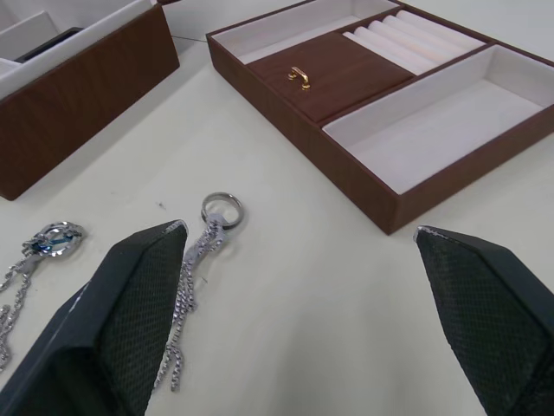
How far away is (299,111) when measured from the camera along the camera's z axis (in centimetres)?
19.8

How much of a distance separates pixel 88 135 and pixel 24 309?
0.128 metres

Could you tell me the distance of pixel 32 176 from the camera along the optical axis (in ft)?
0.698

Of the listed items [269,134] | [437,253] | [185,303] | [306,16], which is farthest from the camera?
[306,16]

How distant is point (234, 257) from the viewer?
16.9cm

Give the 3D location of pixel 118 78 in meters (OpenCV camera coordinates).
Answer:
(-0.116, -0.094, 0.243)

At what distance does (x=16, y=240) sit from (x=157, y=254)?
6.41 inches

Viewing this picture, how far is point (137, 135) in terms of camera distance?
0.243 metres

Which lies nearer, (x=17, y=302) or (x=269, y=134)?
(x=17, y=302)

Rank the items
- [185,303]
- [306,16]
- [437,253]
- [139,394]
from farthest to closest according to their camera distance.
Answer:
[306,16] → [185,303] → [437,253] → [139,394]

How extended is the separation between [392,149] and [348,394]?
0.145 m

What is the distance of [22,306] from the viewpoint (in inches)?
6.35

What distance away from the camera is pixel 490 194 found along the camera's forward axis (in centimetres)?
18.3

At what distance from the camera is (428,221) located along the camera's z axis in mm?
174

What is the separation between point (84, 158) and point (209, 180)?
3.77 inches

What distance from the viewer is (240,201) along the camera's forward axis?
0.191 metres

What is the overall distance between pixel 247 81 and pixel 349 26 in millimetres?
100

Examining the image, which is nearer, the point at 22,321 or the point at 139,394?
the point at 139,394

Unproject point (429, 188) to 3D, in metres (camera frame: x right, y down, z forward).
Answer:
(0.072, -0.009, 0.158)

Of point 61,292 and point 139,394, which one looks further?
point 61,292

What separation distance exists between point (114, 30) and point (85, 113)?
0.061m

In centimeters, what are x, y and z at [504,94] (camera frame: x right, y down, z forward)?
(16.1, -8.0, 23.5)

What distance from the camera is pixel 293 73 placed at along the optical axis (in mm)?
226
